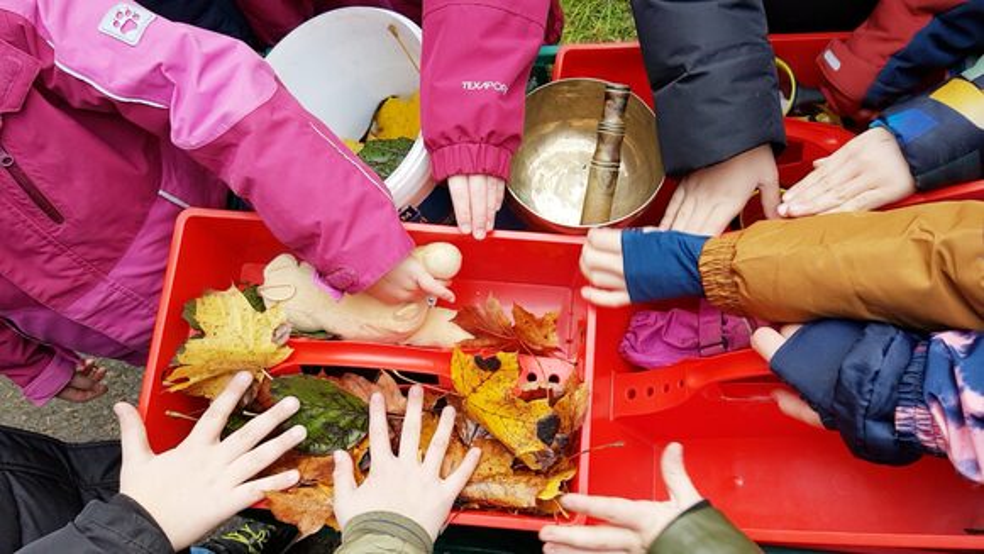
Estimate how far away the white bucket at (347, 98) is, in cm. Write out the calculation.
Edges: (287, 34), (431, 190)
Actual span ≈ 32.1 cm
Span in pixels = √((431 - 287)² + (190 - 34)²) = 212 px
Focal length ≈ 780 px
Distance = focal length · actual span / span in pixels = 780 · 32.1 / 212 = 118.1 cm
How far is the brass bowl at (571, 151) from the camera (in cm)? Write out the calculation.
Edges: (509, 173), (664, 173)
Actual span ≈ 23.3 cm
Span in pixels = 664 - 509 = 155 px
Distance = focal length · actual span / span in pixels = 780 · 23.3 / 155 = 117.3 cm
